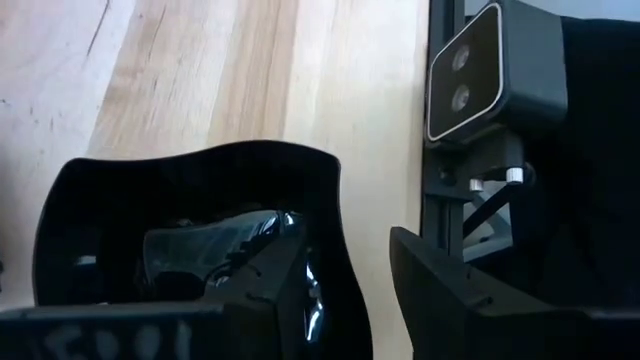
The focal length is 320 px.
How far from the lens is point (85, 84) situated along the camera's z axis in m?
0.144

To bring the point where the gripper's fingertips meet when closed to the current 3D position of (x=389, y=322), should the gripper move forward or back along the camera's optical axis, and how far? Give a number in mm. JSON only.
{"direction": "forward", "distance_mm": 33}

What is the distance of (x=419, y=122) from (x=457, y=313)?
0.121 metres

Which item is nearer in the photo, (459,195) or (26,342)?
(26,342)

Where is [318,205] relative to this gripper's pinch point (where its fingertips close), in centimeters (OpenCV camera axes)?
(-1.2, -1.1, 1.1)

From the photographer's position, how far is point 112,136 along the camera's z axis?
5.55 inches

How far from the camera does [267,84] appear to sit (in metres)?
0.159

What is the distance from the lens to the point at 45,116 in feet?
0.452

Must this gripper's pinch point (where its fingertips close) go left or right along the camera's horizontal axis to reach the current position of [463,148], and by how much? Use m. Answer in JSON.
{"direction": "right", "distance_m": 0.049}

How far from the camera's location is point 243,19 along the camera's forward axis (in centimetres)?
16.5

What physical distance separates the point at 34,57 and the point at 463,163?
0.637 ft

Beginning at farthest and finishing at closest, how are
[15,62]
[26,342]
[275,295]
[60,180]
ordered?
1. [15,62]
2. [60,180]
3. [275,295]
4. [26,342]

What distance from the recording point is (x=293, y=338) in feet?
0.277

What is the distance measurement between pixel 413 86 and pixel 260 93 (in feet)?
0.264

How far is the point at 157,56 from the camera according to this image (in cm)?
15.3

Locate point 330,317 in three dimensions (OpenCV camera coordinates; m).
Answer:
(0.003, 0.048, 0.116)

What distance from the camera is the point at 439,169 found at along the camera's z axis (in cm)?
14.4

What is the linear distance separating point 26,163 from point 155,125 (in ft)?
0.171

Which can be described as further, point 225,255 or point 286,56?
point 286,56

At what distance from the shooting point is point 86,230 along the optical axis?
0.344 ft

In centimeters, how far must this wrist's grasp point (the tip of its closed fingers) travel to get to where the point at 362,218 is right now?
4.3

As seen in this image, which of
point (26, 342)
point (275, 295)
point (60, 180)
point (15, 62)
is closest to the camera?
point (26, 342)

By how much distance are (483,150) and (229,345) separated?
0.119 metres

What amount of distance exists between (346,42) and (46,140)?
0.146 meters

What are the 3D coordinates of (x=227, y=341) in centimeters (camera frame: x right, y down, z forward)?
(-1.1, 1.9, 3.8)

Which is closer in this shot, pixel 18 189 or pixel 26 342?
pixel 26 342

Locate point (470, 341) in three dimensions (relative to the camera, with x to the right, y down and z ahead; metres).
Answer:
(0.028, 0.030, 0.060)
